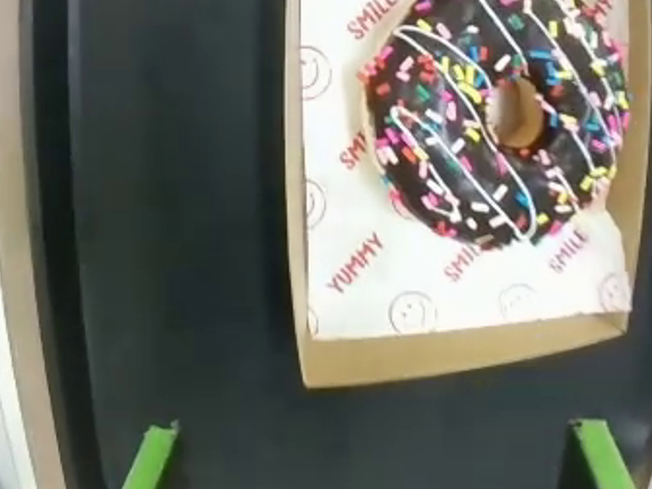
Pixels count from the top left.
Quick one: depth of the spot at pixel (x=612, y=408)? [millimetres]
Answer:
265
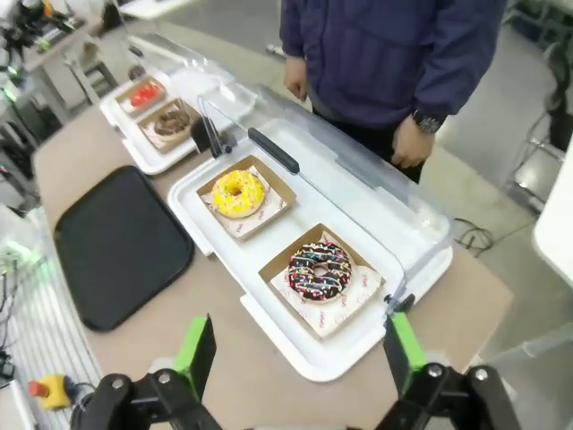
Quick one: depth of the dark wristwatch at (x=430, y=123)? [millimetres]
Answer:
547
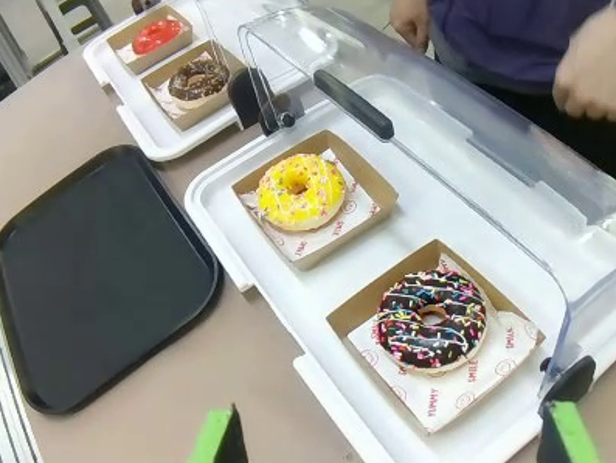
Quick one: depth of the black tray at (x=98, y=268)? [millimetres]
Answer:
657
